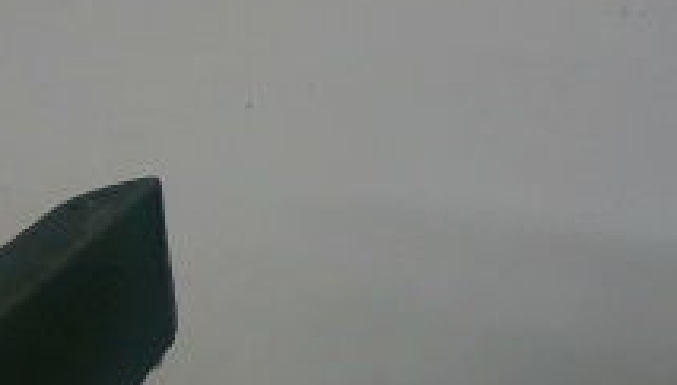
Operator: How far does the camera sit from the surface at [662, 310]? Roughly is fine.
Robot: I'd estimate 16 cm.
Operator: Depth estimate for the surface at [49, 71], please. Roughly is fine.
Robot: The surface at [49, 71] sits about 28 cm away.
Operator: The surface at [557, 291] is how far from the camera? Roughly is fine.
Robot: Depth: 17 cm.
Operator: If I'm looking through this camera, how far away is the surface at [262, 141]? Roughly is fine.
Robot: That's 23 cm.
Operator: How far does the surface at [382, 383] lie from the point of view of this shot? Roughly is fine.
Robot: Approximately 17 cm.
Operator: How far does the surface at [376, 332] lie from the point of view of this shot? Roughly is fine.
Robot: Estimated at 18 cm.
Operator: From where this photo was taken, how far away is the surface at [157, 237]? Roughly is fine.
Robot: Depth: 9 cm.
